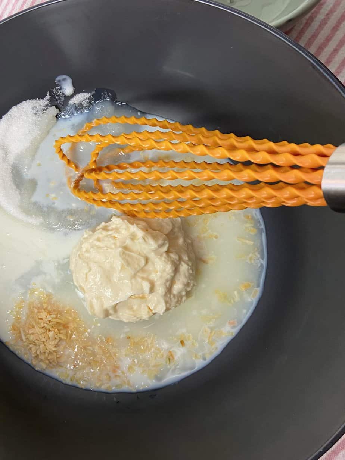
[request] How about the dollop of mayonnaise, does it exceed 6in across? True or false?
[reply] false
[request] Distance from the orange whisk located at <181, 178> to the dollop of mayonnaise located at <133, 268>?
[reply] 2.9in
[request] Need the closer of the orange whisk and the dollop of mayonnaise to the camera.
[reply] the orange whisk
